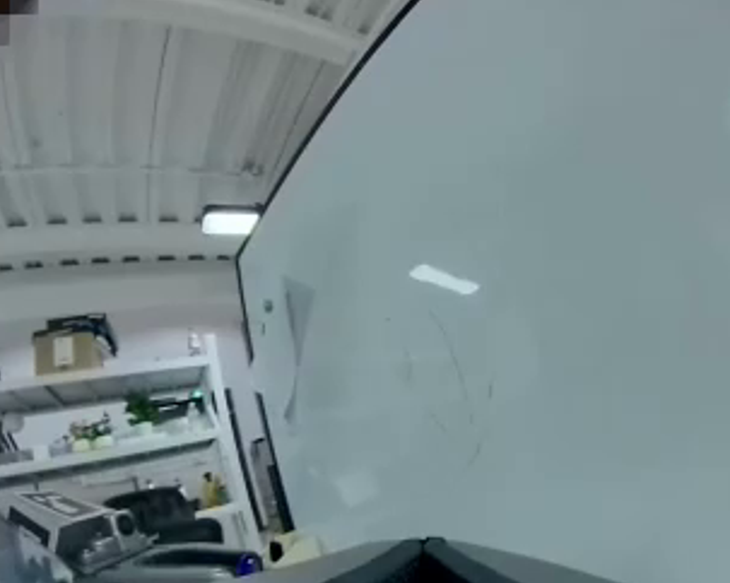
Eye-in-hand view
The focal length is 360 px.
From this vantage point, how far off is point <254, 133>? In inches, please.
89.9 in

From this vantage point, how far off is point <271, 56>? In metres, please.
1.844 m

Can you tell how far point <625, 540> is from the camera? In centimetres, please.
24.4 cm

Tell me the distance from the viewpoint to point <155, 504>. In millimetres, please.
1198 mm

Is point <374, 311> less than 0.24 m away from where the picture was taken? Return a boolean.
False

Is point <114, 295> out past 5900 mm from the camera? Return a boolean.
False

